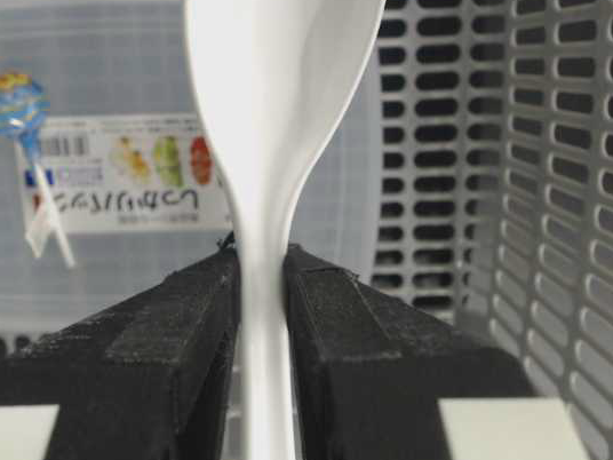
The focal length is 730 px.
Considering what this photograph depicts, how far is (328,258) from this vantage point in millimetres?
349

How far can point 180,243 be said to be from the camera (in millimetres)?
341

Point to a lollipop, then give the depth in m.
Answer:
(14,109), 0.296 m

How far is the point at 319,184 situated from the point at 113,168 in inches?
3.73

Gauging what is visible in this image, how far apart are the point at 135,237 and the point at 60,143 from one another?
0.179 ft

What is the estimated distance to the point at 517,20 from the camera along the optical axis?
0.38 metres

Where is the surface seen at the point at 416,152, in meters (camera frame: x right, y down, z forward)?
(0.063, -0.044, 0.417)

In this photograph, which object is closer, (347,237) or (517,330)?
(347,237)

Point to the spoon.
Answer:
(265, 137)

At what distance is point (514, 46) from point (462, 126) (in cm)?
5.2

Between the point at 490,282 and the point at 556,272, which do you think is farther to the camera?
the point at 490,282

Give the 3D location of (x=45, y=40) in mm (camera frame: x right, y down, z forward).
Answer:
(-114, -82, 312)

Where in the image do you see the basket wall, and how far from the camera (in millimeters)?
(563, 193), 369 millimeters

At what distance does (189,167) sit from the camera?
1.088ft

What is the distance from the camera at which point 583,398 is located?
35.3 cm

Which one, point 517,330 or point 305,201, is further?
point 517,330

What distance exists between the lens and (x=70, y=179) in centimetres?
32.9

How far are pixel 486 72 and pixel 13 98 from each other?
0.25 meters

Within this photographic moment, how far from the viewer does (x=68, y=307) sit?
13.57 inches

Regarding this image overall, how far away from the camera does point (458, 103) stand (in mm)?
412
